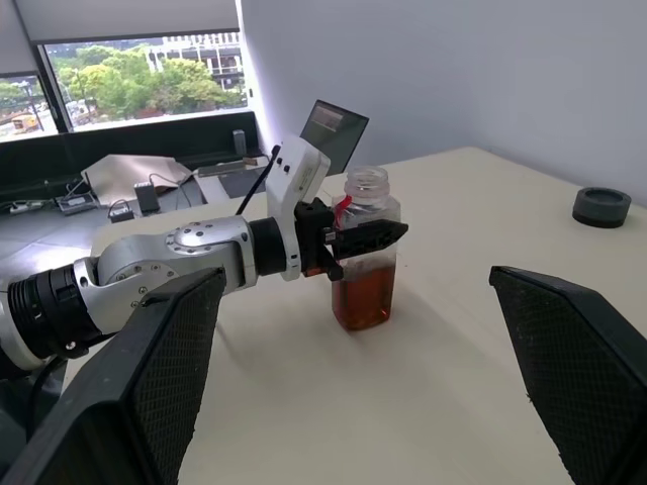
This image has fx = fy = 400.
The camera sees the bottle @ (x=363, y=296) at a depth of 371 mm.
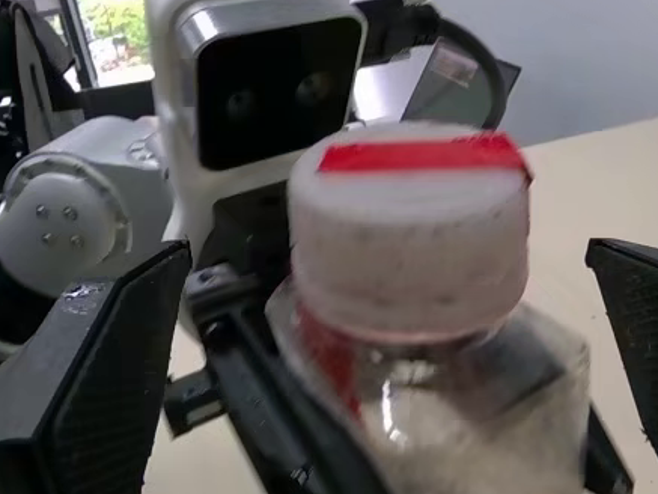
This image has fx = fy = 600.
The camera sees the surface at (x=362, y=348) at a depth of 95 mm.
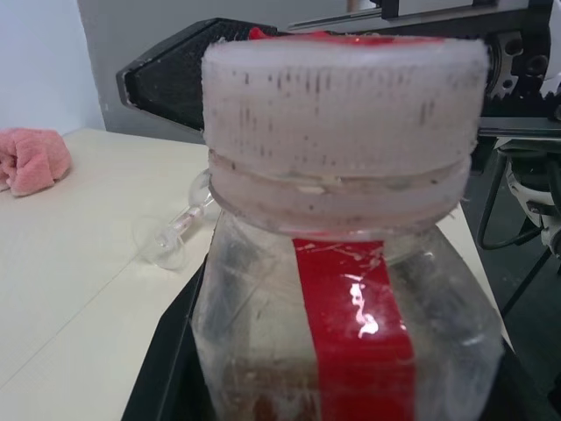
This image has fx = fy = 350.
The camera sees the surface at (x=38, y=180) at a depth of 498 mm.
